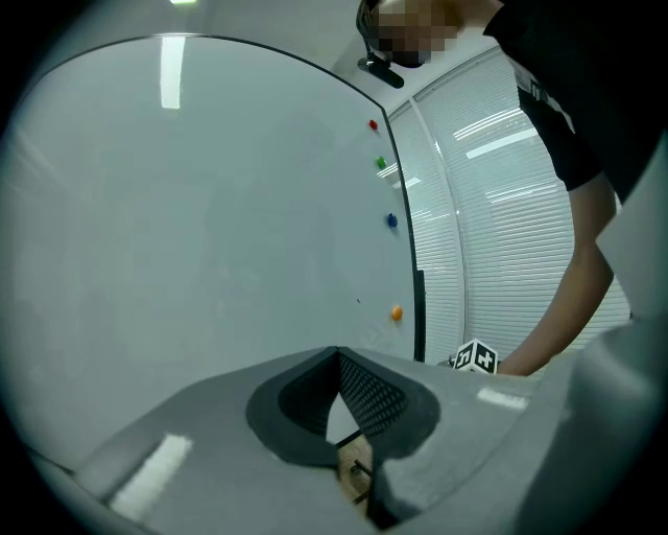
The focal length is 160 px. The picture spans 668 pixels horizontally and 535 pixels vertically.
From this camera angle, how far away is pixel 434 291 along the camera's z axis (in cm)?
77.1

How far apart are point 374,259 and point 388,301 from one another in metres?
0.09

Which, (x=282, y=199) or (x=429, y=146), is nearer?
(x=282, y=199)

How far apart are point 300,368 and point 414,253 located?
1.232 feet

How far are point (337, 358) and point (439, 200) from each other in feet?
3.05

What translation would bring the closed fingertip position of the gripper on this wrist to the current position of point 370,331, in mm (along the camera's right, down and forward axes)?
(53, 55, 142)

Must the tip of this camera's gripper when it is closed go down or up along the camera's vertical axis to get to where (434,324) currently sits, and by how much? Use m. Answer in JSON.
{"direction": "down", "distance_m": 0.266}

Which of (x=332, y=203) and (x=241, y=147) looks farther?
(x=332, y=203)

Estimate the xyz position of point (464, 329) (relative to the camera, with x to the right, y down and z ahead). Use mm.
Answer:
(664, 314, 634)

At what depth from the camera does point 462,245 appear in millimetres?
642

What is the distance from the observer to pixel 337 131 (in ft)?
0.81

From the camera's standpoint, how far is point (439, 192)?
2.305 feet

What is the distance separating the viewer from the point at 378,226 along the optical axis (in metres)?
0.28

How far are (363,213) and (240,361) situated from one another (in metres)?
0.28

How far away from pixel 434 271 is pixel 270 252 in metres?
0.86

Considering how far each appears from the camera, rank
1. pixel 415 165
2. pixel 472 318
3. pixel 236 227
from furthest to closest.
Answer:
pixel 415 165
pixel 472 318
pixel 236 227

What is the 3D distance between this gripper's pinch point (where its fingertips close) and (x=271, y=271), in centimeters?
10.7

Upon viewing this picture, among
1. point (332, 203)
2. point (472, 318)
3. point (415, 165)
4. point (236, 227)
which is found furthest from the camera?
point (415, 165)

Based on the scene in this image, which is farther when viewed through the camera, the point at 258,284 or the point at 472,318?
the point at 472,318

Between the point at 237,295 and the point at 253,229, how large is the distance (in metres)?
0.07

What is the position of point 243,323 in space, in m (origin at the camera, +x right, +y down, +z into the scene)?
(-0.092, 0.057, 0.144)

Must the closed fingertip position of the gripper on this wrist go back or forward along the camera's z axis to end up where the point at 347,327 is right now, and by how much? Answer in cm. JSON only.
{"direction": "forward", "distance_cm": 11.4}

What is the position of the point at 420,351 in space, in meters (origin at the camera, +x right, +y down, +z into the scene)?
(0.226, 0.221, 0.356)

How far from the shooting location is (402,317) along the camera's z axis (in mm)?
315

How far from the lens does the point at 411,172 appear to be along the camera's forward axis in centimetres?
82.3

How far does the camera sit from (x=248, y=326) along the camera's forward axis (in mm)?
147

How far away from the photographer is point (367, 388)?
0.07 m
